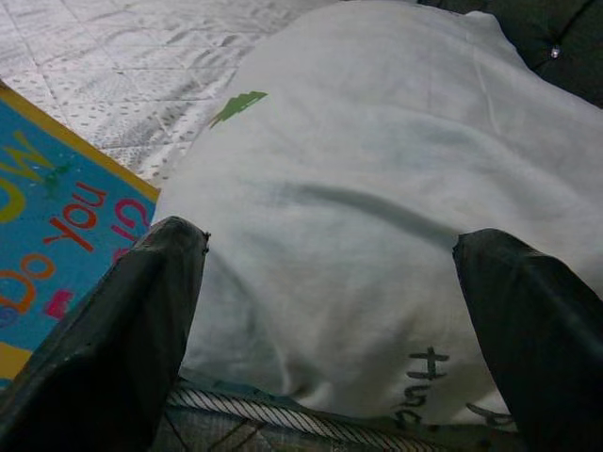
- The point at (204, 64) is how far from the camera?
A: 1078 mm
B: 653 mm
- B
- Along the viewing direction, how far away is the point at (66, 317)?
A: 33 mm
B: 62 mm
- B
- how far between the point at (147, 165) and the point at (431, 247)
A: 334 mm
B: 194 mm
C: 574 mm
- A
